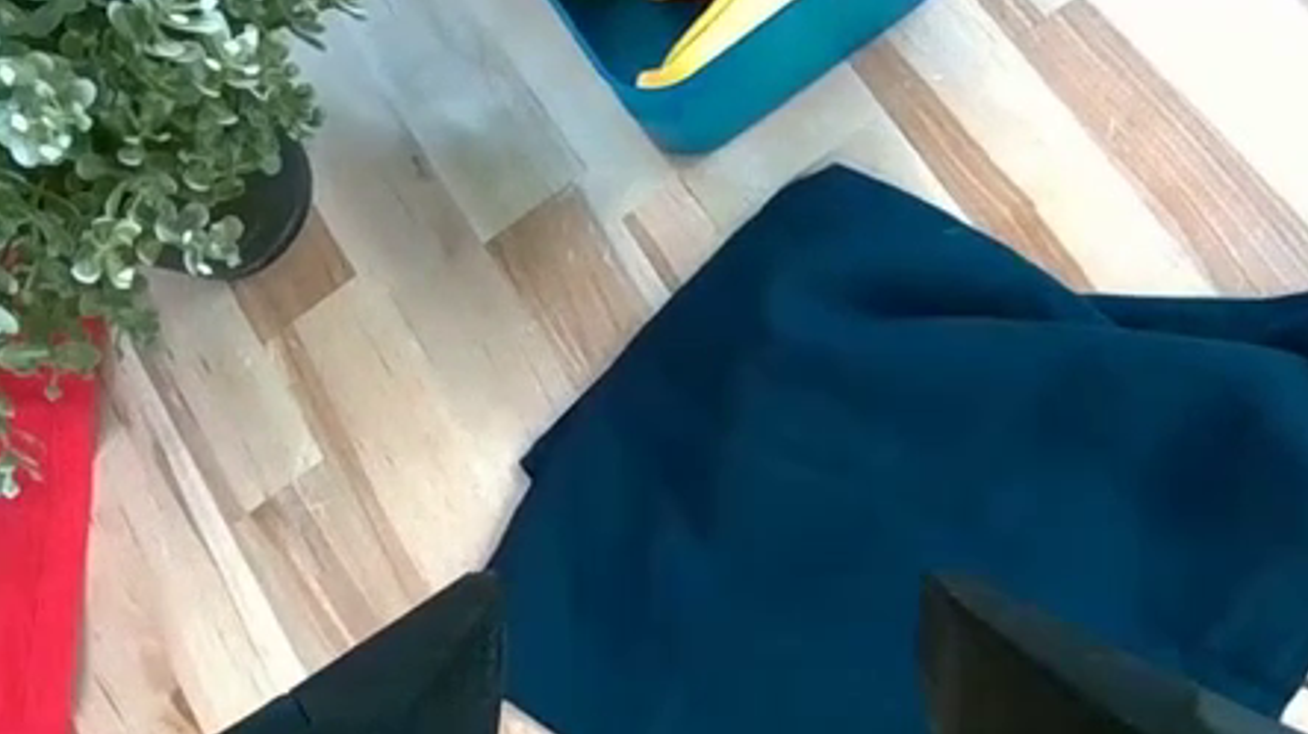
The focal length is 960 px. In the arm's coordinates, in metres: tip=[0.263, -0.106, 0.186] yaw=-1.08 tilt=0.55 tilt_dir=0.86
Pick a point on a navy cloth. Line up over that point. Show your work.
Navy cloth: pixel (1026, 508)
Where the gripper would land: (804, 601)
Gap right in the picture ≈ 0.064 m
Gap up in the picture ≈ 0.026 m
Picture right, in the arm's axes = (cos(yaw), sin(yaw)) = (cos(-1.08), sin(-1.08)) = (0.471, -0.882)
Picture up, in the arm's axes = (-sin(yaw), cos(yaw)) = (0.882, 0.471)
Move = gap right · picture right + gap up · picture up = 0.064 · (0.471, -0.882) + 0.026 · (0.882, 0.471) = (0.053, -0.044) m
Target = tip + move = (0.263, -0.106) + (0.053, -0.044) = (0.316, -0.150) m
Distance to move = √(0.053² + (-0.044)²) = 0.069 m
Lined up before moving (within 0.02 m)? 0.069 ≥ 0.02, so no
